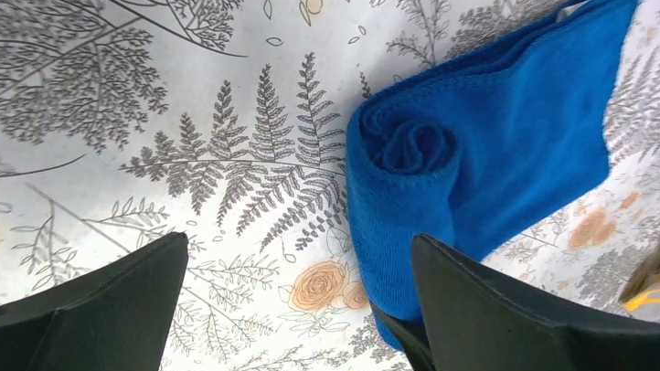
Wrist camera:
How far is the royal blue towel at column 476, row 150 in front of your fingers, counting only the direction they point?
Options: 16.0 cm | 7.8 cm | 3.8 cm | 32.8 cm
7.8 cm
What direction, left or right, puts the gripper in line with the royal blue towel at column 476, row 150?
Options: left | right
right
